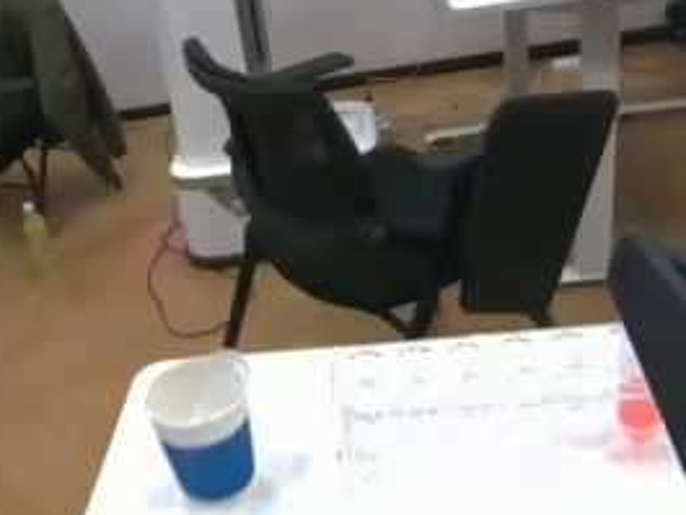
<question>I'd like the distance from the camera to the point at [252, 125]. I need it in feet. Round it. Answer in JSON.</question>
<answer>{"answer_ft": 5}</answer>
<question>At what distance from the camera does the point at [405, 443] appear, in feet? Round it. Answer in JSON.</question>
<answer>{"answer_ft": 2}</answer>
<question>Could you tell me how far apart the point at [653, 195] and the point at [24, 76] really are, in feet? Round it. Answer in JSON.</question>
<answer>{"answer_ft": 7}</answer>
